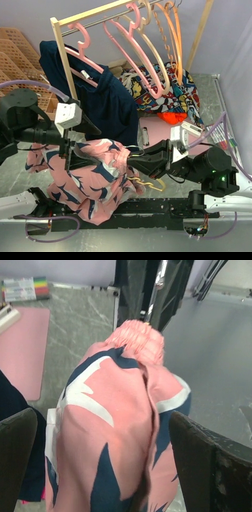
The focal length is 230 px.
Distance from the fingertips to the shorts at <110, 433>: 2.8 centimetres.
